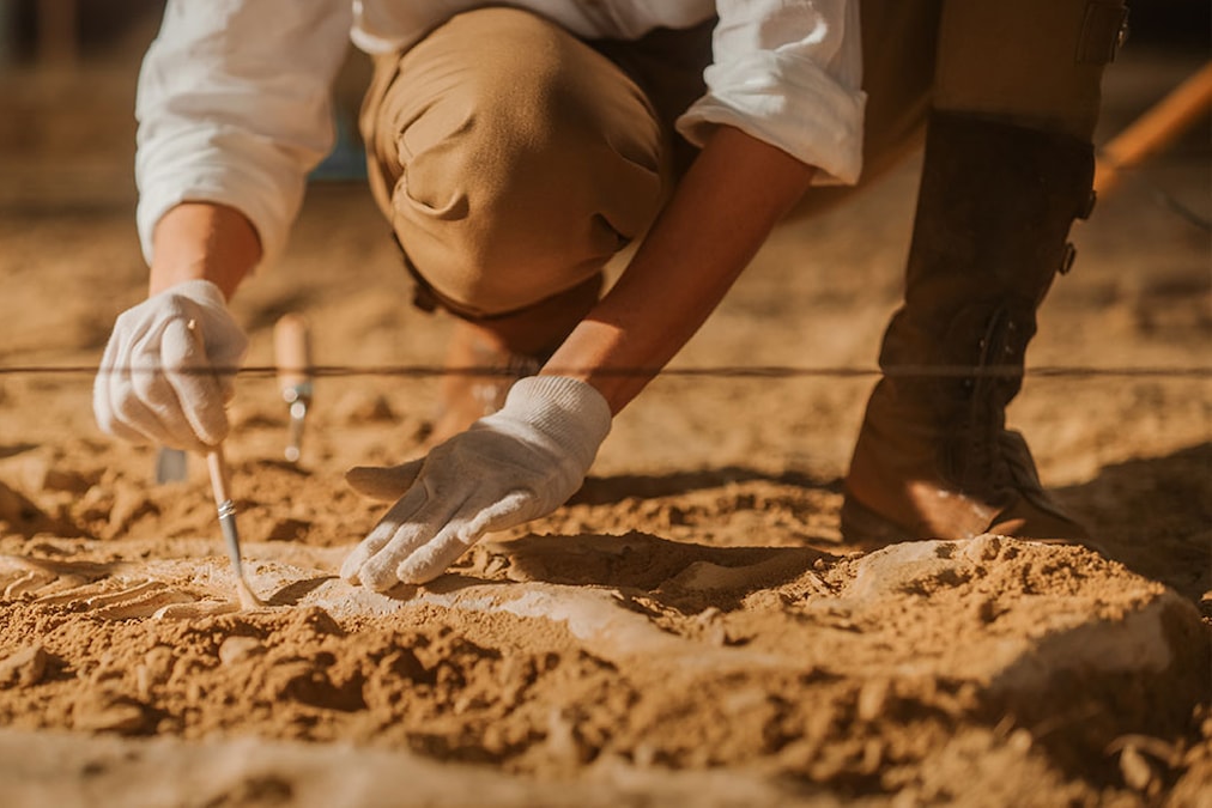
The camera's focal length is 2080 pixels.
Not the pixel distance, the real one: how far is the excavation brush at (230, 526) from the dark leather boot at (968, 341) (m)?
Roughly 0.575 m.
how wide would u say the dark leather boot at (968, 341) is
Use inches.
4.0 in or so.
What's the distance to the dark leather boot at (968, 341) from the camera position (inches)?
Close to 61.8 in.
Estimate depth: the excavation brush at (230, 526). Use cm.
Somewhere near 144.0 cm.
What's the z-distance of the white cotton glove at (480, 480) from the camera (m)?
Maybe 1.402 m.
